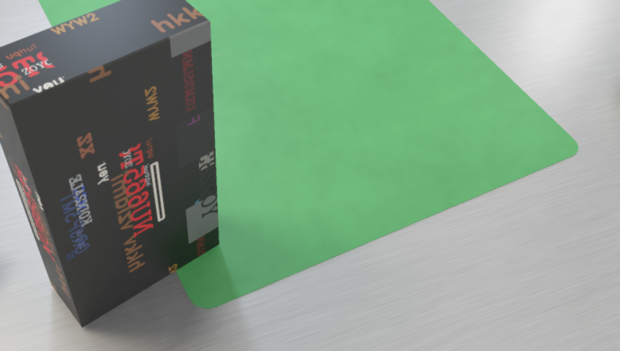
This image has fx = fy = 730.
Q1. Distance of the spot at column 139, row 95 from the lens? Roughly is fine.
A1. about 13 inches

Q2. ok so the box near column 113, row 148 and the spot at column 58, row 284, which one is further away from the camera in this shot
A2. the spot at column 58, row 284

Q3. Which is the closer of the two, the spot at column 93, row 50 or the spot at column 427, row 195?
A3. the spot at column 93, row 50

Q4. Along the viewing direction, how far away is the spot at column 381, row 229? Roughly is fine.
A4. about 19 inches

